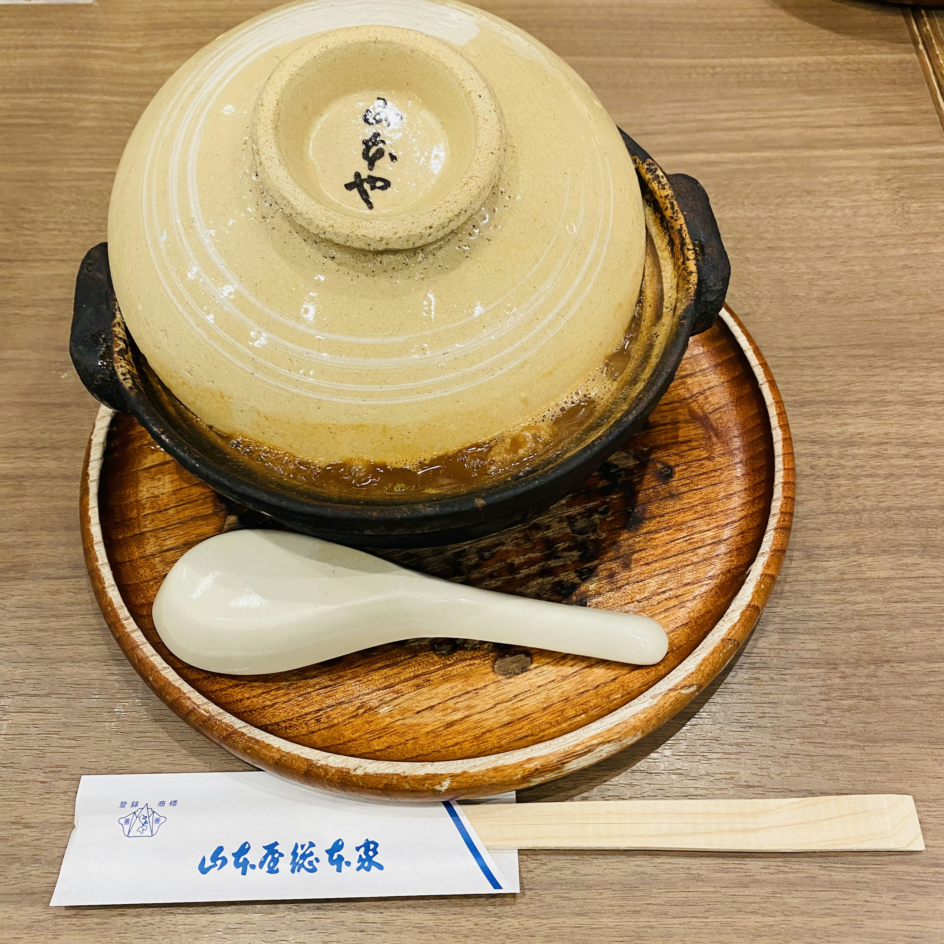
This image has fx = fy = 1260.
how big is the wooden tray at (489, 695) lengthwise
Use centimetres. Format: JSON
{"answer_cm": 19.8}
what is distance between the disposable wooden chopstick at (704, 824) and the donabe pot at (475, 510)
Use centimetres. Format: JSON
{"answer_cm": 12.8}
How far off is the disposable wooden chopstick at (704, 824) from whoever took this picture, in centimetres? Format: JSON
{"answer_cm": 37.0}
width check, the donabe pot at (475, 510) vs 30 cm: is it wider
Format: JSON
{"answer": false}
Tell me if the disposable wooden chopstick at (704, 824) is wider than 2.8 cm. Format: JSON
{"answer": false}
